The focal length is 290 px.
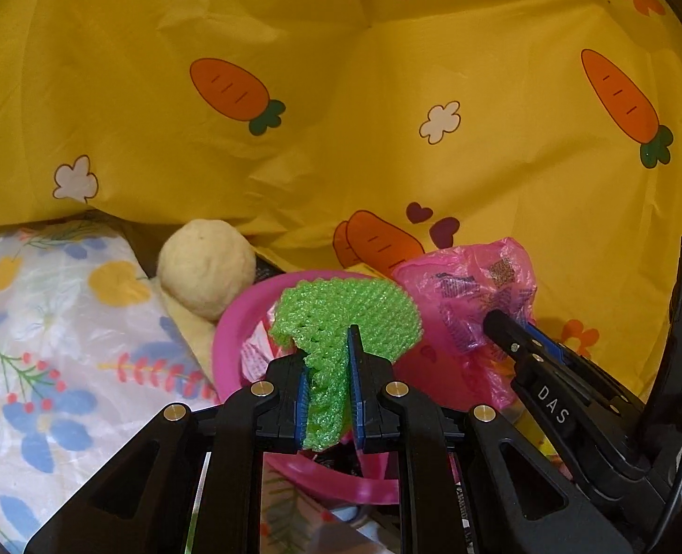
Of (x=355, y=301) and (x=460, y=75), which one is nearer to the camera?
(x=355, y=301)

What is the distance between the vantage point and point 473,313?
0.170 m

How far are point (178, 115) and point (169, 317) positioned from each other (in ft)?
0.928

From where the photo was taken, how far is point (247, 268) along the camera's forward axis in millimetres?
372

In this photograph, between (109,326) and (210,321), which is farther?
(210,321)

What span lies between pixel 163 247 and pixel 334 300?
0.321 metres

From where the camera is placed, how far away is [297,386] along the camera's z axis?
3.22 inches

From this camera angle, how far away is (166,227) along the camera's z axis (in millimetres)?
377

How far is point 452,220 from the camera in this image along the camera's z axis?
373mm

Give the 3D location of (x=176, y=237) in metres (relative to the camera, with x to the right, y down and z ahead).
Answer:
(-0.221, -0.052, 0.338)

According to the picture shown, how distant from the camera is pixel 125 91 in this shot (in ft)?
0.719

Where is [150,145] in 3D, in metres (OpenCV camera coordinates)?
(-0.257, -0.175, 0.293)

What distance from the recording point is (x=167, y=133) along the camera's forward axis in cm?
31.0

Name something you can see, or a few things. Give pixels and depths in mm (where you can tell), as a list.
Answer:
- floral white cloth [53, 323]
- cream plush ball [205, 267]: 326 mm
- bag [469, 290]: 170 mm
- pink plastic bin [231, 328]: 205 mm
- green foam net sleeve [347, 314]
- yellow carrot-print sheet [380, 131]: 390 mm

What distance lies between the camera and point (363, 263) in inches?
18.43

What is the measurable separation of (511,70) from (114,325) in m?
0.545

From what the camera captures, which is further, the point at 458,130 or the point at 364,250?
the point at 364,250

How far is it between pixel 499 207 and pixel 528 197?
1.75 inches
